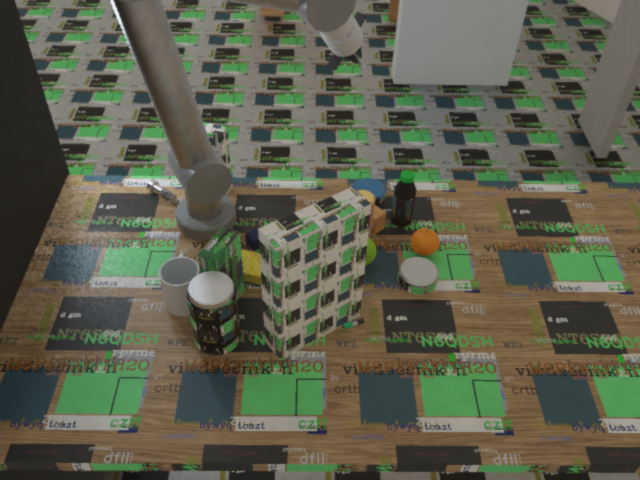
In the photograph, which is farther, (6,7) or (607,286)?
(607,286)

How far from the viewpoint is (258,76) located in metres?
3.614

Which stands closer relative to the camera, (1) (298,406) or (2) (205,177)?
(1) (298,406)

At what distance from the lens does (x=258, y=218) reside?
153.2 cm

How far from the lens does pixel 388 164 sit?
3073 millimetres

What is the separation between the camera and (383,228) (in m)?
1.514

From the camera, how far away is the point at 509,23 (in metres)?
3.338

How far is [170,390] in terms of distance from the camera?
1.195m

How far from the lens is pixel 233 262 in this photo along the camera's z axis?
1.271 meters

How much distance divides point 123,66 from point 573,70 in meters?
2.566

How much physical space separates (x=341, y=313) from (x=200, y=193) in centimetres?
39.9

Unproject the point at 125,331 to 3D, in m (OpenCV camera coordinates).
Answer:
(-0.386, 0.182, 1.288)

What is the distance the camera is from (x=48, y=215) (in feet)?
4.958

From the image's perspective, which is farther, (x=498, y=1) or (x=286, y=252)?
(x=498, y=1)

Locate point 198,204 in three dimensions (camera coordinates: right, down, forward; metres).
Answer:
(-0.269, -0.078, 1.436)

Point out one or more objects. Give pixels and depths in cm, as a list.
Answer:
- box [313,270]: 113.3 cm
- jar [214,312]: 115.7 cm

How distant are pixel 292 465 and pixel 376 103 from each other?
8.574 feet

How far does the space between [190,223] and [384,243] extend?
44.2cm
